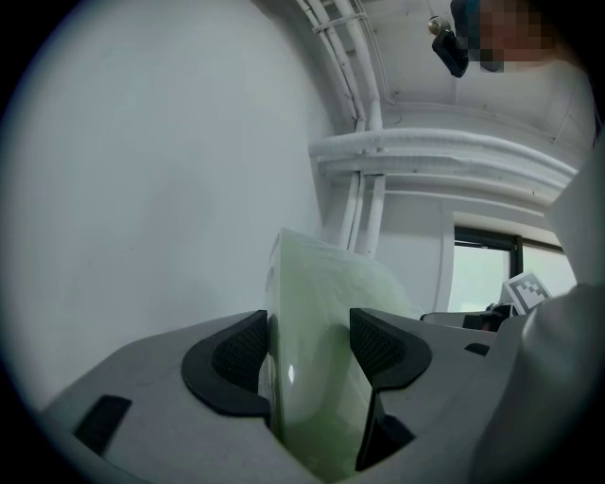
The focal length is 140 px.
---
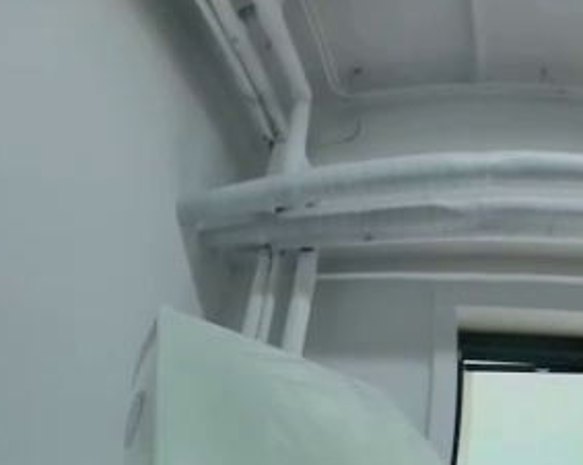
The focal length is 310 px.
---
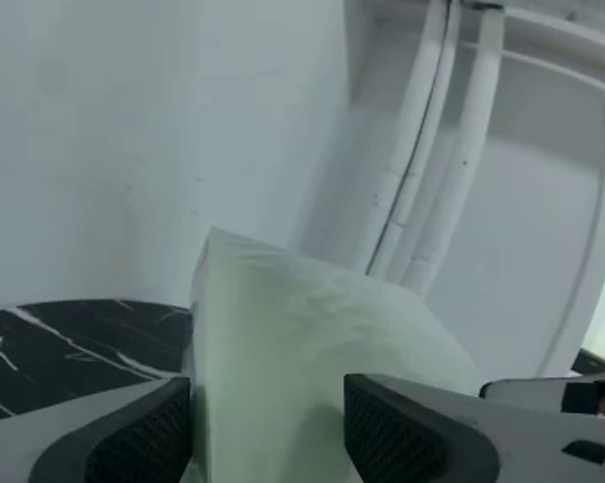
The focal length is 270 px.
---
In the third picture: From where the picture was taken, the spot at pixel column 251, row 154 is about 666mm away.
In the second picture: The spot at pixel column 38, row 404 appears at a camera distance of 582mm.
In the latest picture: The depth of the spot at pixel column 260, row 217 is 791mm.
